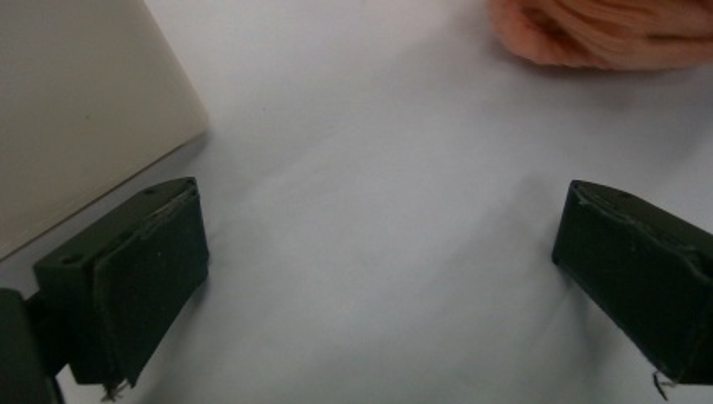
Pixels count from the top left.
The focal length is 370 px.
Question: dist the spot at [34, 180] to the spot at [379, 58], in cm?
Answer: 10.0 centimeters

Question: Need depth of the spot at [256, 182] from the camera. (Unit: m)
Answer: 0.103 meters

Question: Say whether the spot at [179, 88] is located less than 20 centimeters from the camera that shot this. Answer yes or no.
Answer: yes

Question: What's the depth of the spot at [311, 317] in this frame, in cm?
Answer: 9.0 centimeters

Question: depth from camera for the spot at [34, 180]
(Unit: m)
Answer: 0.083 meters

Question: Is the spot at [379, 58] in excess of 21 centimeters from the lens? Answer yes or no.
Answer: no

